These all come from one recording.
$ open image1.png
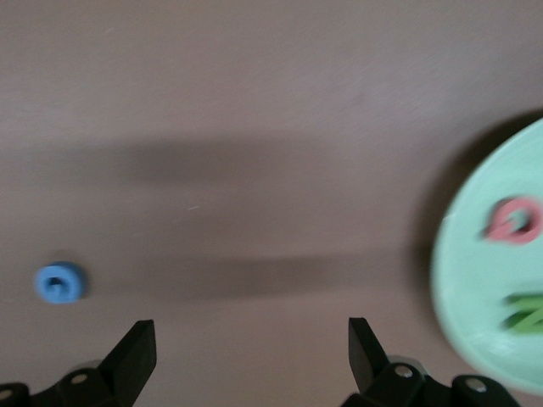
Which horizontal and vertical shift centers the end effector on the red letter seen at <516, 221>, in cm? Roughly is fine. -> Move 18 cm right and 4 cm up to align with the red letter seen at <516, 221>.
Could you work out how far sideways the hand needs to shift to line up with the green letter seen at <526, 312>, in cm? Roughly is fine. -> Should be 20 cm right.
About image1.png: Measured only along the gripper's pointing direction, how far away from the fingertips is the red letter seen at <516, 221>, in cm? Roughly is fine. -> About 6 cm along the axis.
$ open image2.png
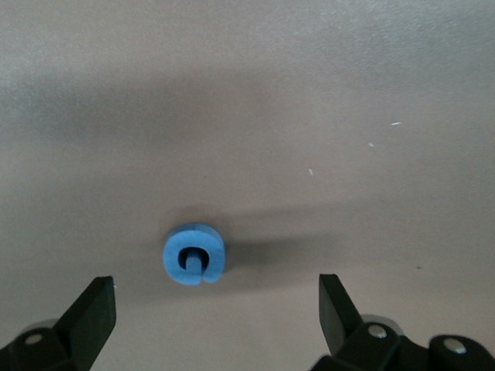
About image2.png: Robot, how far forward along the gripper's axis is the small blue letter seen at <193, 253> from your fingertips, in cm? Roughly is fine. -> 2 cm forward.
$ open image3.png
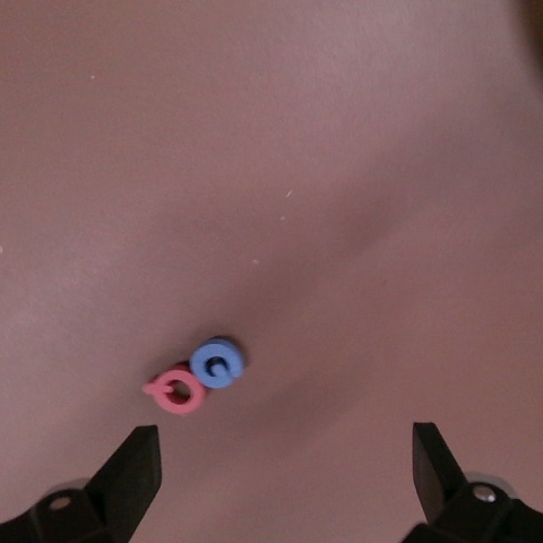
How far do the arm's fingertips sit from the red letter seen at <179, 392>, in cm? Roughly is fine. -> Something like 15 cm.
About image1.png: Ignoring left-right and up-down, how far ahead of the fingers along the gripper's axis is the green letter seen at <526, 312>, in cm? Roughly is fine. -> Around 7 cm to go.
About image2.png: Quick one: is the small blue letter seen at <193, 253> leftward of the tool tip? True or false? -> true
